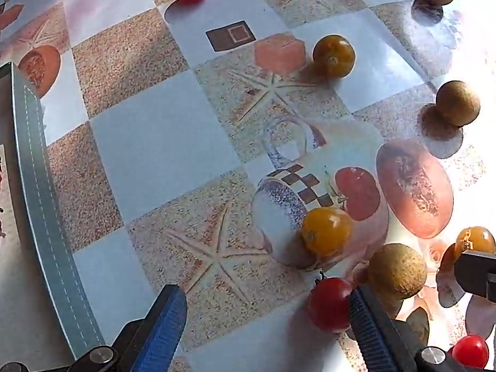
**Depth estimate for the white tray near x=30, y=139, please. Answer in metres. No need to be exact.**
0.13 m

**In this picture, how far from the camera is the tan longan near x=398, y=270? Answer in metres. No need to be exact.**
0.12 m

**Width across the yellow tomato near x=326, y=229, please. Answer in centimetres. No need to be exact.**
2 cm

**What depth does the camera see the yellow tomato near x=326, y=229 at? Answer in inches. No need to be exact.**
5 in

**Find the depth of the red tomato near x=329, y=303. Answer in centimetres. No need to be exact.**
13 cm

